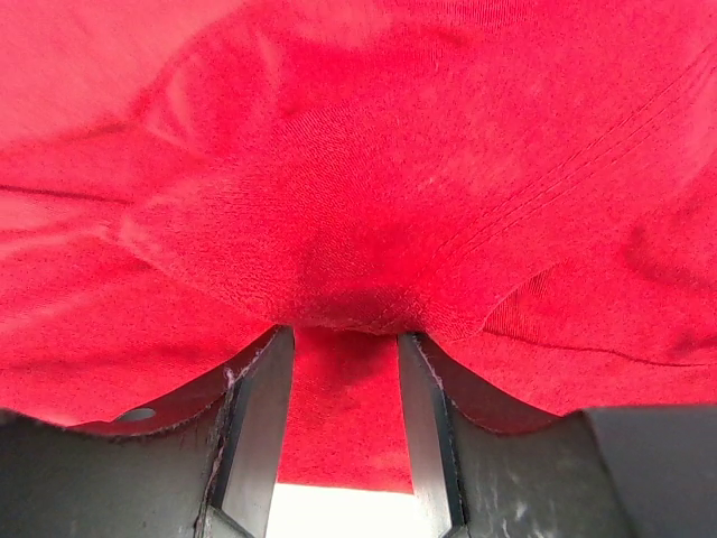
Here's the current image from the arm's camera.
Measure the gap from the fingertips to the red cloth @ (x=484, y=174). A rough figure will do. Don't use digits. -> Seven centimetres.
